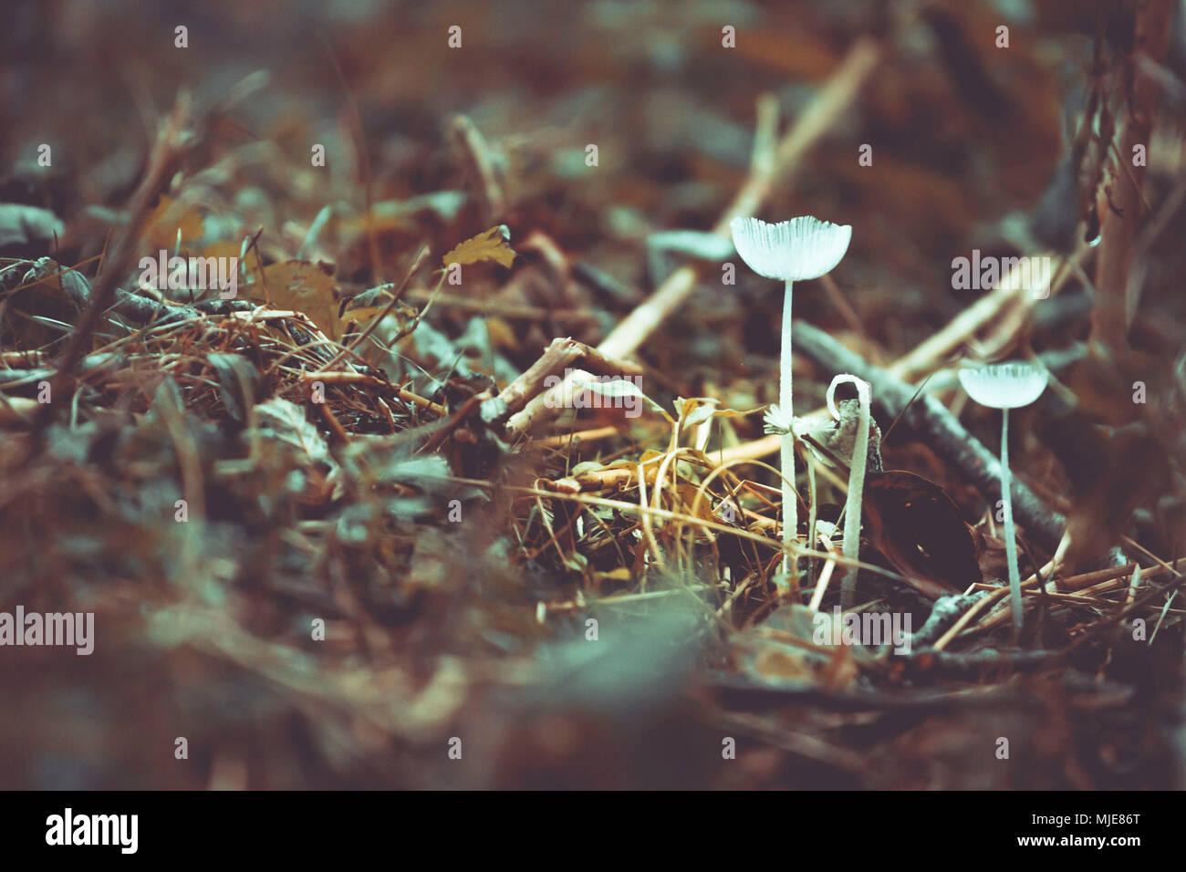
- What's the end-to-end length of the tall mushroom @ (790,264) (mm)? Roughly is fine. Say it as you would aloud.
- seventy-two millimetres
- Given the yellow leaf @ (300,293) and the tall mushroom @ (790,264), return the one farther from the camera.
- the yellow leaf
